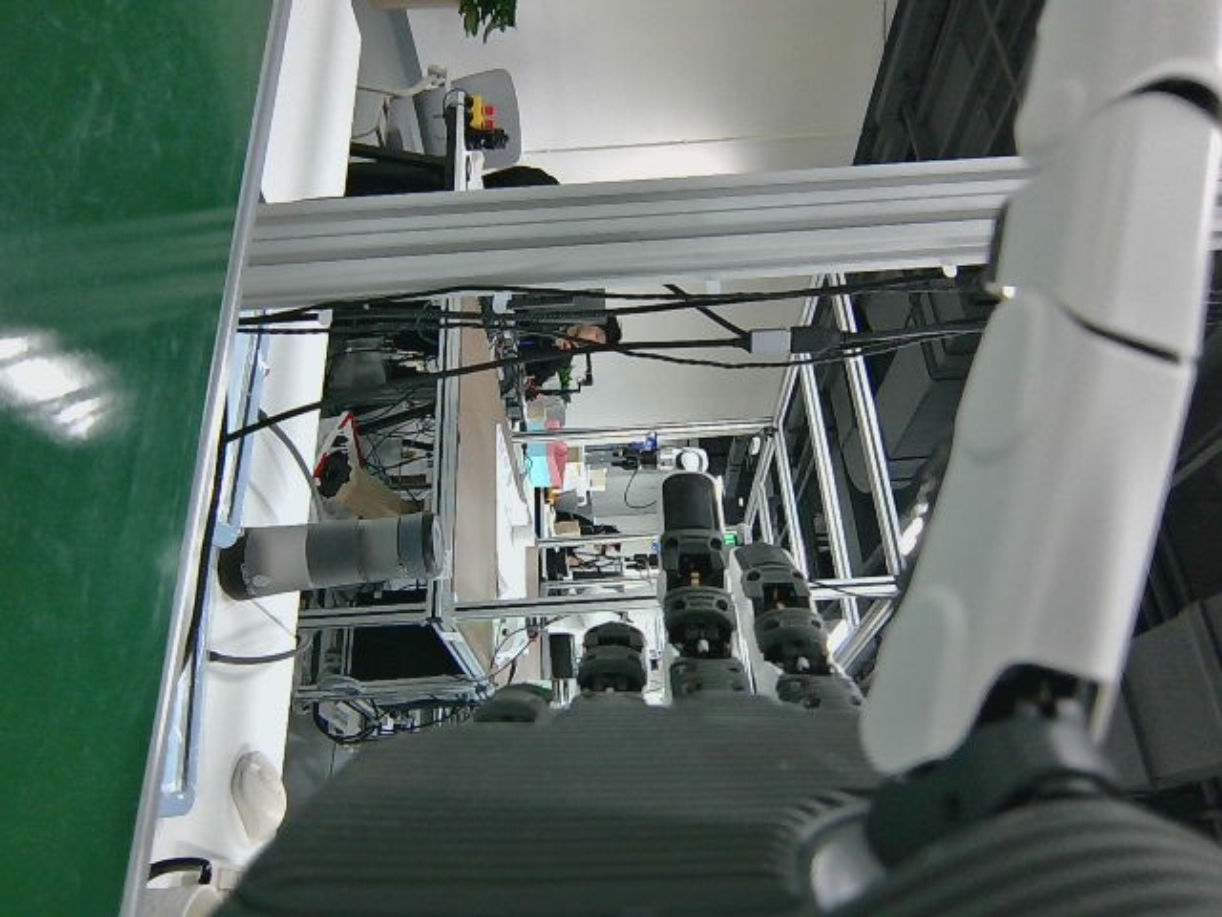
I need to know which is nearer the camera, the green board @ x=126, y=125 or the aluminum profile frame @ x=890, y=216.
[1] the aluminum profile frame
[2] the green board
2
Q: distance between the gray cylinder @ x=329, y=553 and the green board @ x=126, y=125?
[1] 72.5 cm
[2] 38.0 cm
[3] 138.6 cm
1
